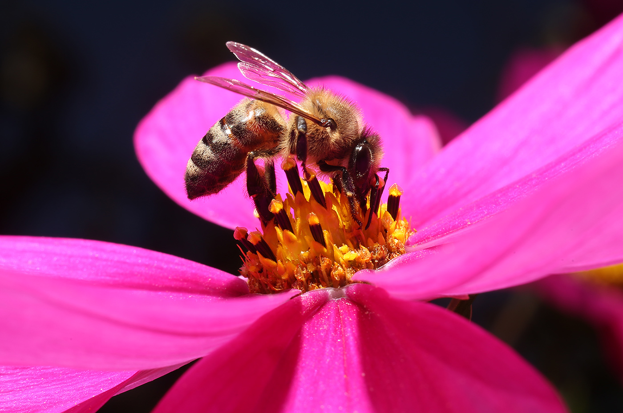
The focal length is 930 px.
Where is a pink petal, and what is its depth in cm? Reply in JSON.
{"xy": [212, 103], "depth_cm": 7.1}
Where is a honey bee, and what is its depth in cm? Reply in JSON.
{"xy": [285, 137], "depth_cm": 5.6}
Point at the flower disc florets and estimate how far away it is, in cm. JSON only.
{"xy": [319, 238], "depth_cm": 5.4}
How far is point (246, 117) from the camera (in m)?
0.06
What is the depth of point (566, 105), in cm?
6.3
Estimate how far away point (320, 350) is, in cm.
4.5
